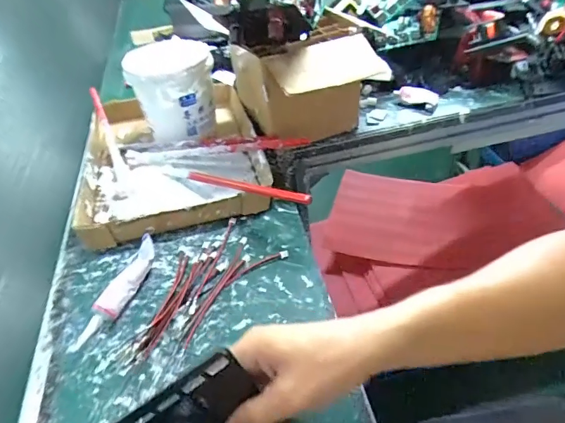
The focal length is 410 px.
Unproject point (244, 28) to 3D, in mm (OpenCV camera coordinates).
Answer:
(-47, -226, 507)

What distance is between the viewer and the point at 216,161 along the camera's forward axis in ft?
1.941

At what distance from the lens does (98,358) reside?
38.2 centimetres

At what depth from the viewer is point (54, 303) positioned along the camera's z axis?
0.439 m

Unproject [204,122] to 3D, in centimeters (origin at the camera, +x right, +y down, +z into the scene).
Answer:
(-11.8, -13.5, 62.3)

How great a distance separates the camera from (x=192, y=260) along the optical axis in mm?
456

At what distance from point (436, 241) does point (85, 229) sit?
33.42 inches

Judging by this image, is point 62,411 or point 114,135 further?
point 114,135

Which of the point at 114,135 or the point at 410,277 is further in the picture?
the point at 410,277

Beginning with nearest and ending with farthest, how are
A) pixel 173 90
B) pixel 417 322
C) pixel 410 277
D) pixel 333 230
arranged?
pixel 417 322
pixel 173 90
pixel 410 277
pixel 333 230

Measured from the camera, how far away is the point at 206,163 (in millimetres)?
589

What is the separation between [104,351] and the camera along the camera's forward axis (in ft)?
1.265

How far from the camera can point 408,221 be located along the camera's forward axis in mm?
1058

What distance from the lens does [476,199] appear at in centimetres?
109.5

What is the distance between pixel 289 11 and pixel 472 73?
0.392m

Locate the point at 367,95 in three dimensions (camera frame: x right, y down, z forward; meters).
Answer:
(0.143, -0.195, 0.689)

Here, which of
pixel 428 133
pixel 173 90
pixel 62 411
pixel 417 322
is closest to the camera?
pixel 417 322

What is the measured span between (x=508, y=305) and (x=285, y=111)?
0.375m

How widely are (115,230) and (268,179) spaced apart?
18.9cm

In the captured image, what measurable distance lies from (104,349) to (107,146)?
333mm

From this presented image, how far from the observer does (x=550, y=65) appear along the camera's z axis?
0.597 metres

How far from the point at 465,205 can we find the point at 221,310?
2.929ft

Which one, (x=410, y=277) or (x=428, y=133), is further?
(x=410, y=277)
